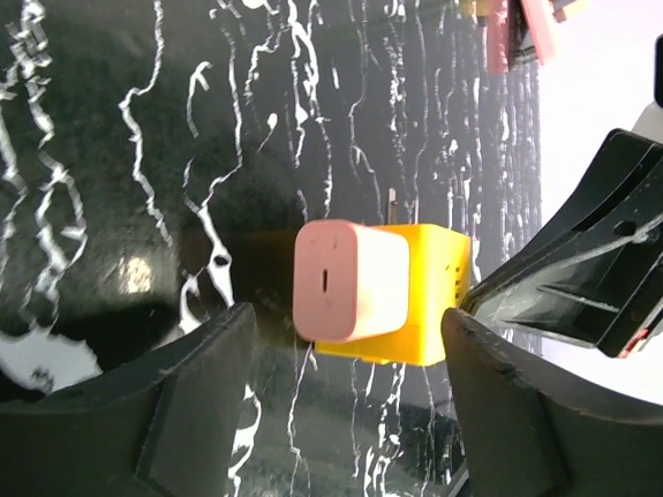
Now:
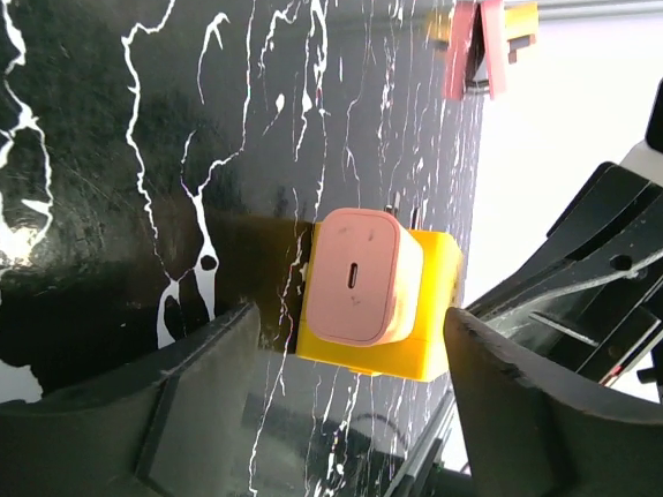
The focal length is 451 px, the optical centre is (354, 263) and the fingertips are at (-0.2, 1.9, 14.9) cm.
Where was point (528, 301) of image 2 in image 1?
[532, 276]
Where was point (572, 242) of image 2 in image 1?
[579, 214]
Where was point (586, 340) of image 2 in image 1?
[605, 307]
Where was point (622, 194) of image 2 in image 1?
[627, 160]
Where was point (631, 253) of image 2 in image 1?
[635, 218]
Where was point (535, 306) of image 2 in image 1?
[541, 279]
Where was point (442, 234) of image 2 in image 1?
[425, 226]
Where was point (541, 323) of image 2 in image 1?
[554, 294]
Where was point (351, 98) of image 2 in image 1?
[352, 101]
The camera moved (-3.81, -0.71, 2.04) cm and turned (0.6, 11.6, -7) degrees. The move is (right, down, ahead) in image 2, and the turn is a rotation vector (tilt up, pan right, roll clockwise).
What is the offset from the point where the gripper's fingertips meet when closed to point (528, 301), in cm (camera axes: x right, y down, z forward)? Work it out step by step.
In image 1: (532, 276)
Lens distortion: small
Corrected for the turn = (532, 276) rotated by (-0.6, -11.6, 7) degrees = (430, 295)
Shift in x = 430 - 528 = -98 px
Pixels from centre = 430 - 354 = 76 px
Depth = (focal length * move right - pixels from centre * move ahead) / shift = (451 * (-3.81) - 76 * 2.04) / (-98) = (-1718.31 - 155.04) / (-98) = -1873.35 / (-98) = 19.1 cm
Right of the camera = (x - centre x) * depth / focal length = (528 - 354) * 19.1 / 451 = 7.4 cm
Down from the camera = (y - centre y) * depth / focal length = (301 - 263) * 19.1 / 451 = 1.6 cm
From the fingertips = (right, down, depth) - fingertips = (7.4, 1.6, 19.1) - (-0.2, 1.9, 14.9) = (7.6, -0.3, 4.2) cm
If I closed now, would that point be between the fingertips? no
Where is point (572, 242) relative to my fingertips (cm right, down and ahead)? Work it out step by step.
In image 1: (579, 214)
Lens distortion: small
Corrected for the turn = (579, 214) rotated by (-0.6, -11.6, 7) degrees = (478, 243)
Shift in x = 478 - 572 = -94 px
Pixels from centre = 478 - 354 = 124 px
Depth = (focal length * move right - pixels from centre * move ahead) / shift = (451 * (-3.81) - 124 * 2.04) / (-94) = (-1718.31 - 252.96) / (-94) = -1971.27 / (-94) = 21.0 cm
Right of the camera = (x - centre x) * depth / focal length = (572 - 354) * 21.0 / 451 = 10.2 cm
Down from the camera = (y - centre y) * depth / focal length = (242 - 263) * 21.0 / 451 = -1.0 cm
From the fingertips = (right, down, depth) - fingertips = (10.2, -1.0, 21.0) - (-0.2, 1.9, 14.9) = (10.4, -2.9, 6.1) cm
If I closed now, would that point be between the fingertips? no
